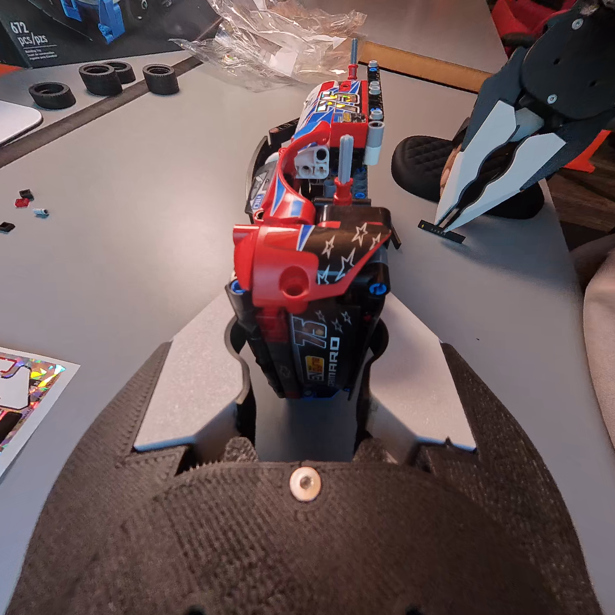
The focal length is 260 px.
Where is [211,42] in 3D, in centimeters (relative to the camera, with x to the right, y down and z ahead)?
(-16.9, -46.8, 45.5)

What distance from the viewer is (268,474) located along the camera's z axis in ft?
0.169

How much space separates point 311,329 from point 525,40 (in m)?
1.088

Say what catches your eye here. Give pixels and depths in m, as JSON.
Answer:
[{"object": "black seat", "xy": [422, 163], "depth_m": 0.316}, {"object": "grey table", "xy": [150, 233], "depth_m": 0.233}, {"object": "empty plastic bag", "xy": [276, 43], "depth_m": 0.408}, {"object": "sticker sheet", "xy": [26, 392], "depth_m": 0.153}, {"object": "thin black strip", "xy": [457, 237], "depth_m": 0.269}]

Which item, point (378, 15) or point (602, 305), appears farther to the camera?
point (378, 15)

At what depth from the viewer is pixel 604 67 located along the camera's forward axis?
0.599ft

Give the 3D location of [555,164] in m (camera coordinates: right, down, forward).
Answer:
(0.203, -0.117, 0.211)

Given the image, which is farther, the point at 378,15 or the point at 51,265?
the point at 378,15

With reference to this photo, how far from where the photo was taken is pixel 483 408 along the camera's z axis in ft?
0.227

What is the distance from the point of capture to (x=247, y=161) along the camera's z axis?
1.018 ft

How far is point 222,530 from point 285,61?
0.602m

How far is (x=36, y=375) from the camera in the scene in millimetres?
159

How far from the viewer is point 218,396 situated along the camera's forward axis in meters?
0.072

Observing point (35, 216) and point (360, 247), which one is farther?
point (35, 216)

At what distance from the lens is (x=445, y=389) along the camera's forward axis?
7.4 cm

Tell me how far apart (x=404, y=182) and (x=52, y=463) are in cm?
38.6

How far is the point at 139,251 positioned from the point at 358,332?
214 mm

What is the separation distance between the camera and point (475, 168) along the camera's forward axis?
0.228 metres
